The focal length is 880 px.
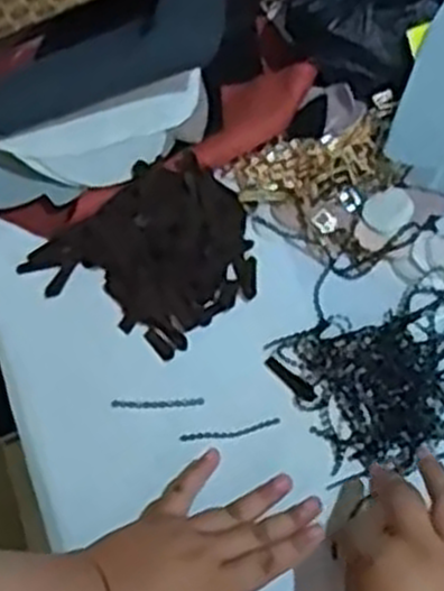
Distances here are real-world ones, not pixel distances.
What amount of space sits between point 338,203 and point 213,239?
10.4 centimetres

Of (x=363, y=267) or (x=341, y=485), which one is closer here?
(x=341, y=485)

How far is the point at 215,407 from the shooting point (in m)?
0.630

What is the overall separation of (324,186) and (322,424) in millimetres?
188

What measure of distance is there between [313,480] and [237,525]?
0.236 ft

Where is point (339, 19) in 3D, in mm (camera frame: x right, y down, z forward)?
(84, -198, 680)

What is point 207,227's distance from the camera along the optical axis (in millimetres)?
659

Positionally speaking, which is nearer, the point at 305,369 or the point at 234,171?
the point at 305,369

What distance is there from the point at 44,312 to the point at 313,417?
21.5 cm

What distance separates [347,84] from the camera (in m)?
0.703

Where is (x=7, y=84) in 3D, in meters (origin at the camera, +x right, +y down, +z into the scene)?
(-0.167, -0.161, 0.697)

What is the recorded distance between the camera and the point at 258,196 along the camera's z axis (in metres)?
0.703

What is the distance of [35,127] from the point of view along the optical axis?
2.231 ft

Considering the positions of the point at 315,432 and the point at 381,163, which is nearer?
the point at 315,432

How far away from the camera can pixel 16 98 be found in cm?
68.9

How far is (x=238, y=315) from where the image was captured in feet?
2.172

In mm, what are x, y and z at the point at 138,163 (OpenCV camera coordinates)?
(-64, -99, 685)

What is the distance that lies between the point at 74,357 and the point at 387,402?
8.98 inches

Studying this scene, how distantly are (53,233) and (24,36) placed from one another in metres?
0.167

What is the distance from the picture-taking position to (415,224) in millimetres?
679

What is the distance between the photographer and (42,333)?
656 millimetres
